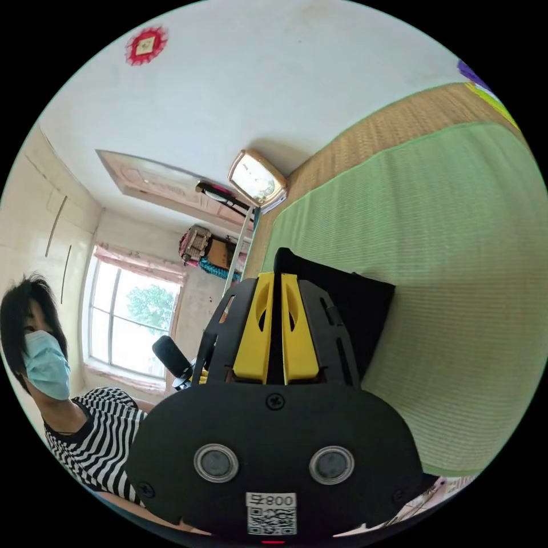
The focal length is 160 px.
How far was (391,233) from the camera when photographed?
1.014ft

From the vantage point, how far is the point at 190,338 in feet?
9.38

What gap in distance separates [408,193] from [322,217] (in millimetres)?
318

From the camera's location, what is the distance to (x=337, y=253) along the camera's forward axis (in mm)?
454

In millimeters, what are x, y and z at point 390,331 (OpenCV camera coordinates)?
(228, 103, 260)

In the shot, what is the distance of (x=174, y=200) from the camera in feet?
5.65

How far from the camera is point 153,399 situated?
7.671 feet

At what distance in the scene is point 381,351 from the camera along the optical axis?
10.34 inches

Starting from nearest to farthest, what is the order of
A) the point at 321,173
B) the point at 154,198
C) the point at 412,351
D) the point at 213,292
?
the point at 412,351 < the point at 321,173 < the point at 154,198 < the point at 213,292

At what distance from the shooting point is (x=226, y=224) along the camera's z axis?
2135 millimetres

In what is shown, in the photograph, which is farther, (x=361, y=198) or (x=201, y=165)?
(x=201, y=165)

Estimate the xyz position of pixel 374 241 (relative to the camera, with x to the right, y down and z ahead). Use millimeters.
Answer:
(245, -93, 349)

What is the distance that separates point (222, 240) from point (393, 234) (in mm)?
2600

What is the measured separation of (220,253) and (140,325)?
234.4 cm

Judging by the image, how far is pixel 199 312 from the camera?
9.699ft

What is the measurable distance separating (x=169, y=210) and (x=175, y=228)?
0.77 m

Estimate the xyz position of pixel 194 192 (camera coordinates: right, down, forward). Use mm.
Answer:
(-843, -901, 1401)

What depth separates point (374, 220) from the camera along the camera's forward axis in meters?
0.36

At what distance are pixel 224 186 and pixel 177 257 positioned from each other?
210.9 centimetres

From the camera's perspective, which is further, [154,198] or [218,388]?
[154,198]

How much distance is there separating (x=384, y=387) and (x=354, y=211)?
1.503 feet

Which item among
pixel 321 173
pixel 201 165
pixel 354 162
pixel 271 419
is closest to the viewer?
pixel 271 419

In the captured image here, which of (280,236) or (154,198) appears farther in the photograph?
(154,198)
